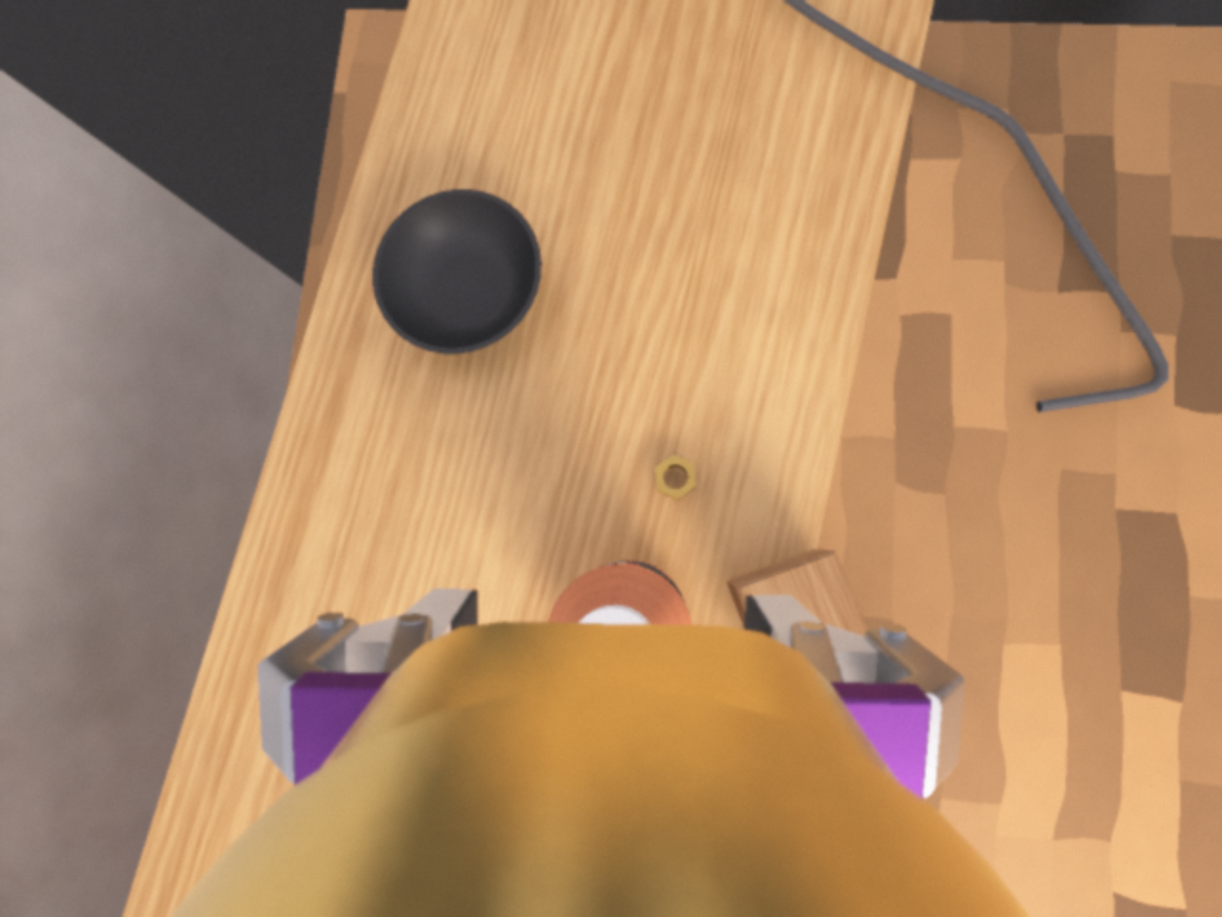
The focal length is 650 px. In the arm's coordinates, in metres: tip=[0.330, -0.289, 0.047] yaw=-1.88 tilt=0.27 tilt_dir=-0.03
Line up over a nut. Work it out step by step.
Nut: at (684, 467)
Spot straight below the gripper: (629, 593)
Error right in the picture ~ 0.022 m
Error up in the picture ~ 0.055 m
Picture right, in the arm's axes = (cos(yaw), sin(yaw)) = (cos(-1.88), sin(-1.88)) = (-0.304, -0.953)
Picture up, in the arm's axes = (-sin(yaw), cos(yaw)) = (0.953, -0.304)
Move = error right * picture right + error up * picture up = 0.022 * (-0.304, -0.953) + 0.055 * (0.953, -0.304) = (0.046, -0.038) m
Target = tip + move = (0.330, -0.289) + (0.046, -0.038) = (0.376, -0.327) m
Distance to move = sqrt(0.046**2 + (-0.038)**2) = 0.060 m
Already lined up (within 0.02 m)? 0.060 >= 0.02, so no
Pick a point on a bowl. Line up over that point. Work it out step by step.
Bowl: at (457, 272)
Spot straight below the gripper: (629, 593)
Error right in the picture ~ -0.100 m
Error up in the picture ~ 0.161 m
Picture right, in the arm's axes = (cos(yaw), sin(yaw)) = (cos(-1.88), sin(-1.88)) = (-0.304, -0.953)
Picture up, in the arm's axes = (-sin(yaw), cos(yaw)) = (0.953, -0.304)
Move = error right * picture right + error up * picture up = -0.100 * (-0.304, -0.953) + 0.161 * (0.953, -0.304) = (0.184, 0.046) m
Target = tip + move = (0.330, -0.289) + (0.184, 0.046) = (0.514, -0.243) m
Distance to move = sqrt(0.184**2 + 0.046**2) = 0.190 m
Already lined up (within 0.02 m)? 0.190 >= 0.02, so no
